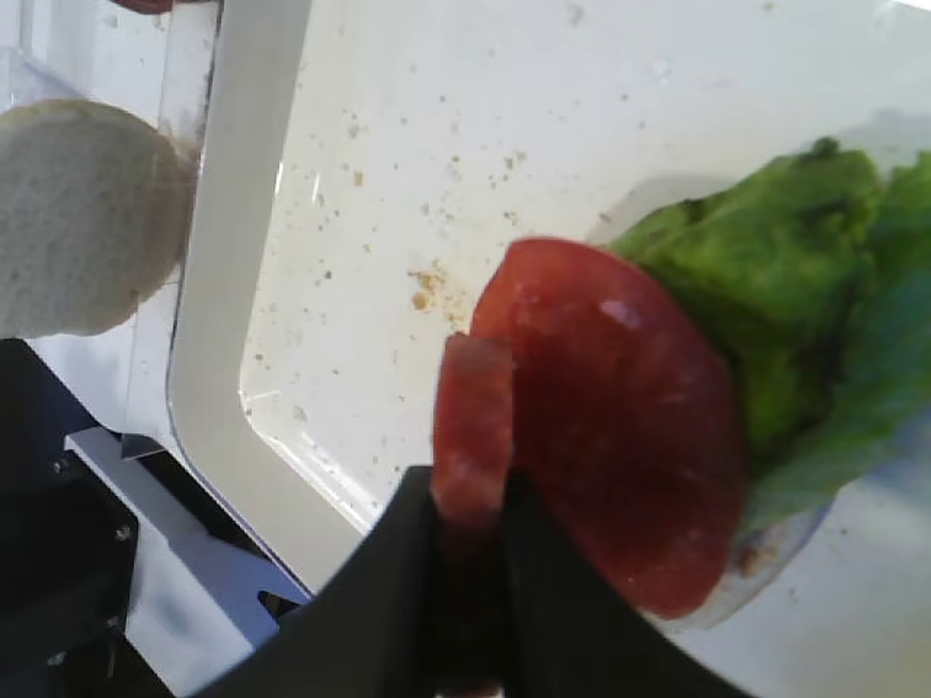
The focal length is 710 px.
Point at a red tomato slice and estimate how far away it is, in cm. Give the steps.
Location: (626, 438)
Endpoints: (502, 265), (726, 548)
Apparent span = sqrt((726 - 502)^2 + (548 - 265)^2) = 361 px
Actual span ≈ 7.0 cm
Depth = focal length * actual span / apparent span = 710 * 7.0 / 361 = 13.8 cm
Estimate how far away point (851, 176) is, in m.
0.115
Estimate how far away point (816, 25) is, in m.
0.136
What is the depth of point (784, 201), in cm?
11.8
